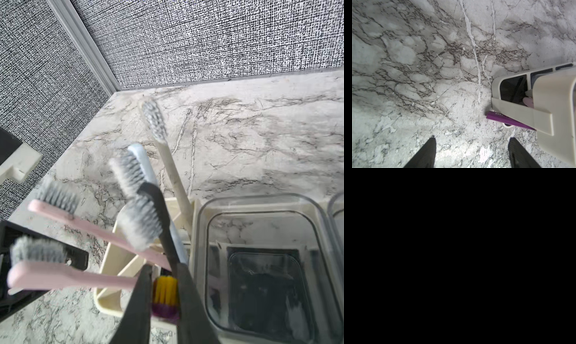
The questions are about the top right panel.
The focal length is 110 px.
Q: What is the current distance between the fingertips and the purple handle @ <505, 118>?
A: 0.082 m
